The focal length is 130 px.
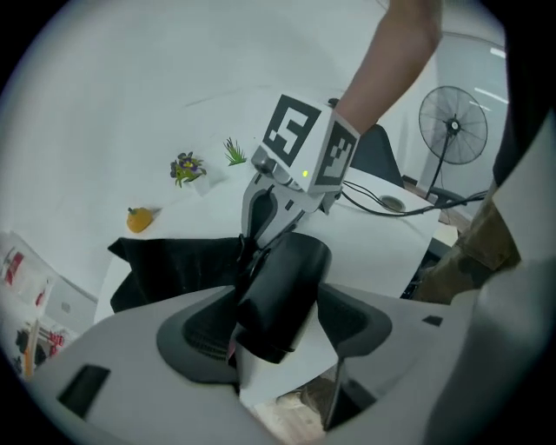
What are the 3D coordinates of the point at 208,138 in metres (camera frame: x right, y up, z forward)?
(-0.250, 0.304, 0.397)

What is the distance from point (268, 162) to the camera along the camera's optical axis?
12.8 cm

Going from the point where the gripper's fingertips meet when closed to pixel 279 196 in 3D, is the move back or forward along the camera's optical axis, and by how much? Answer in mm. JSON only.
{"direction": "forward", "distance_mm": 44}

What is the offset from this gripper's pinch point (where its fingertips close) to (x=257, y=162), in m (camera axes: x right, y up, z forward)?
(-0.028, 0.117, 0.020)

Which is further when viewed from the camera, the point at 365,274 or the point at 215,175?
the point at 215,175

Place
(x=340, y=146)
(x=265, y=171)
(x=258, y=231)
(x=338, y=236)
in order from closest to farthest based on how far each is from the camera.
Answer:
(x=340, y=146) < (x=265, y=171) < (x=258, y=231) < (x=338, y=236)

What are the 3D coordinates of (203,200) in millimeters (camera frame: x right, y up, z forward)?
(-248, 75, 407)

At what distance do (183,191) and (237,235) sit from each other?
38.2 centimetres

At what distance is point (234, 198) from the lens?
0.37 meters

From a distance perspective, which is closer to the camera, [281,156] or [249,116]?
[281,156]

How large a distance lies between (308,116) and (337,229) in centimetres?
19.0

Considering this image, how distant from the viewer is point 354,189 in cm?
30.7

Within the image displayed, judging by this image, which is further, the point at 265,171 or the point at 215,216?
the point at 215,216

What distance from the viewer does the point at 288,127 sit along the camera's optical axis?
94mm

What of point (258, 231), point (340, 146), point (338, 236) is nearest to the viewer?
point (340, 146)

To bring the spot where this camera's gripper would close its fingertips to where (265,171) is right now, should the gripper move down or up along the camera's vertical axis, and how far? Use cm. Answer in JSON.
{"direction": "up", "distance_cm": 11.0}

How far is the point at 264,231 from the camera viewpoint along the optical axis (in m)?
0.17

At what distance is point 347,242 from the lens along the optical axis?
0.657ft

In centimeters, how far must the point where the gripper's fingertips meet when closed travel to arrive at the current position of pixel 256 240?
8.2

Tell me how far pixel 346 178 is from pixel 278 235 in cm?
32.1

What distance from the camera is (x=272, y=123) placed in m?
0.11

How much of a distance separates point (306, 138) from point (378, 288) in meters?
0.19

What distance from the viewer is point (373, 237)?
19.5 cm

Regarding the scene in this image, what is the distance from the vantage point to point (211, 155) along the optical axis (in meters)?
0.43

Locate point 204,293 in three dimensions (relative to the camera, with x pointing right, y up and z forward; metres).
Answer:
(-0.053, -0.051, 0.082)

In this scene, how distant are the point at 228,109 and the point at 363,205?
0.53 m

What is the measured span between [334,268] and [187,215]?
16.18 inches
